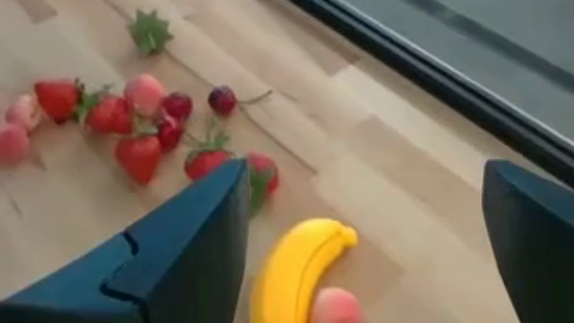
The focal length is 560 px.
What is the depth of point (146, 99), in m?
0.438
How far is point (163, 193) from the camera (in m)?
0.397
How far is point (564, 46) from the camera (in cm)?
193.8
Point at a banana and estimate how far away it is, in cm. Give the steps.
Pixel: (294, 279)
Endpoints: (258, 268), (312, 297)
Span in the image = √((312 − 258)² + (297 − 268)²) = 61 px
True span ≈ 3.6 cm
Distance from the camera = focal length × true span ÷ span in the image = 560 × 3.6 ÷ 61 = 33.0 cm
